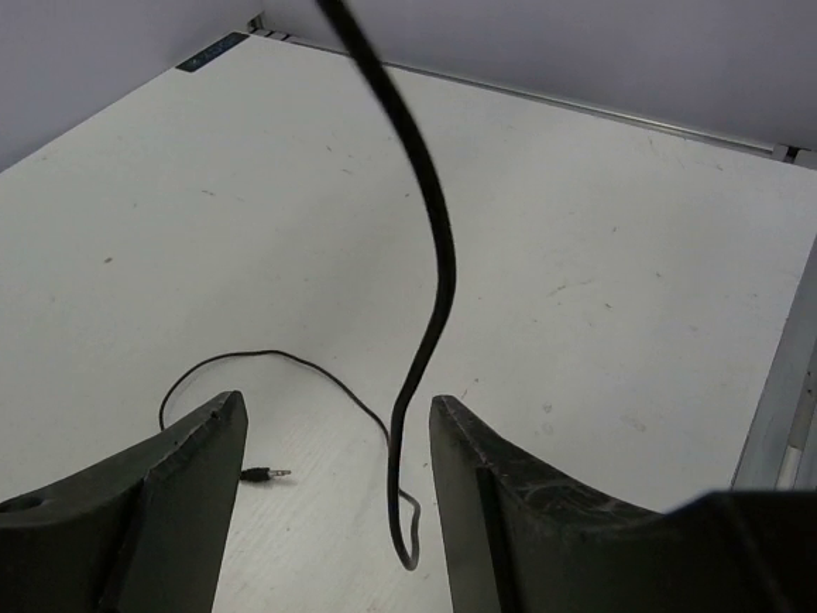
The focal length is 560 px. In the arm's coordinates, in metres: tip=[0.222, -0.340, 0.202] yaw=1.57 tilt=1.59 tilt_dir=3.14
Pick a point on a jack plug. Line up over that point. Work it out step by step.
Jack plug: pixel (268, 475)
Spot straight below the gripper: (374, 604)
Error right in the image ≈ -0.064 m
Error up in the image ≈ 0.075 m
Image right, in the arm's axes = (cos(yaw), sin(yaw)) = (cos(1.57), sin(1.57)) = (0.001, 1.000)
Image up, in the arm's axes = (-sin(yaw), cos(yaw)) = (-1.000, 0.001)
Move = error right × image right + error up × image up = -0.064 × (0.001, 1.000) + 0.075 × (-1.000, 0.001) = (-0.075, -0.064) m
New position = tip + move = (0.222, -0.340) + (-0.075, -0.064) = (0.147, -0.404) m
Distance to move = √((-0.075)² + (-0.064)²) = 0.099 m
Lined up already (within 0.02 m)? 0.099 ≥ 0.02, so no
